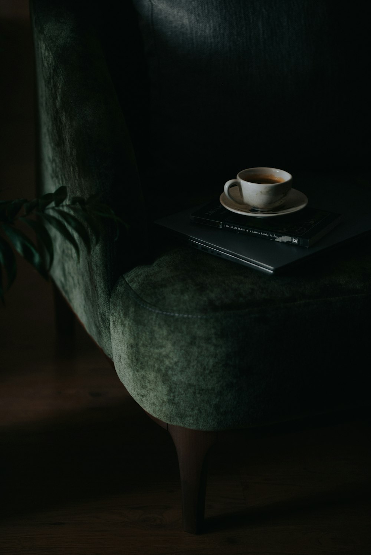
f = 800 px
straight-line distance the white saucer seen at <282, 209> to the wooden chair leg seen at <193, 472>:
0.44 m.
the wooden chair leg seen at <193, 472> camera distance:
1.25 m.
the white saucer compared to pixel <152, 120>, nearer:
The white saucer.
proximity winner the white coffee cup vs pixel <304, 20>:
The white coffee cup.
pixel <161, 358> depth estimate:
1.16 m.
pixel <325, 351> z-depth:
1.19 m.
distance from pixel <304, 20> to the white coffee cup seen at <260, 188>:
0.43 m.
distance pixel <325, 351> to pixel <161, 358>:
0.24 m.
